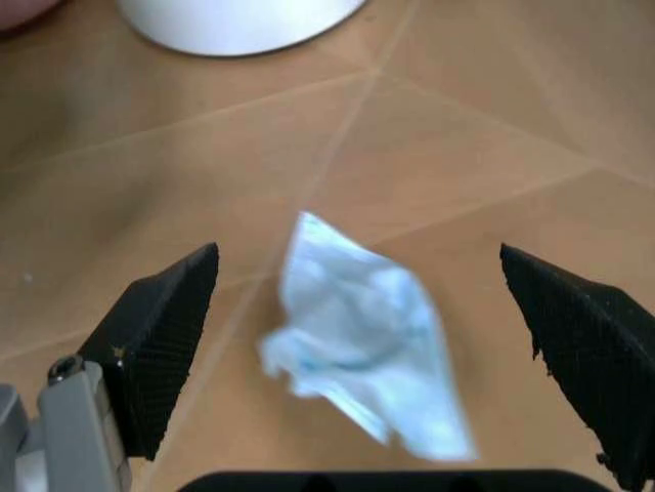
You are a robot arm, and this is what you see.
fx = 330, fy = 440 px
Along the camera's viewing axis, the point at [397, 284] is 22.3 cm out.
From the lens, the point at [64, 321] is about 23.9 cm away.
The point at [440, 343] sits 21.9 cm from the camera.
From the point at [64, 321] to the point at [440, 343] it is 26.7 cm.
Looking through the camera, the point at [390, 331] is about 21.1 cm away.
